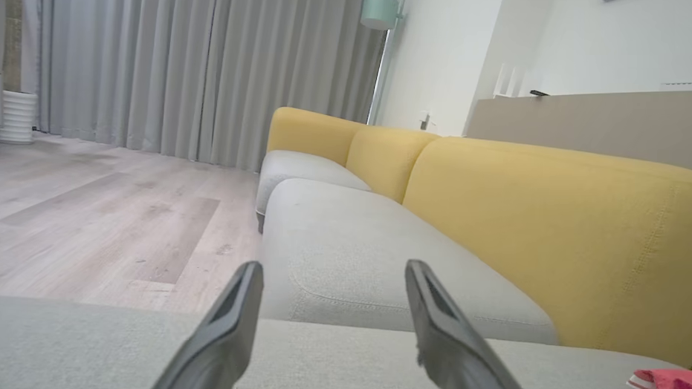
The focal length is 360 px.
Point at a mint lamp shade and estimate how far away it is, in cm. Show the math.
Pixel: (380, 7)
Endpoints: (361, 8), (398, 13)
Size in pixels = sqrt((398 - 361)**2 + (13 - 8)**2) = 37 px
True size ~ 29.5 cm
Distance from the camera = focal length * true size / size in pixels = 360 * 29.5 / 37 = 287.0 cm
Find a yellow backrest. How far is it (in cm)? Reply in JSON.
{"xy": [562, 228], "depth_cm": 79.5}
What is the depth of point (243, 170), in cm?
352.7
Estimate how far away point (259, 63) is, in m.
3.28
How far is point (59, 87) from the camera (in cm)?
305.3
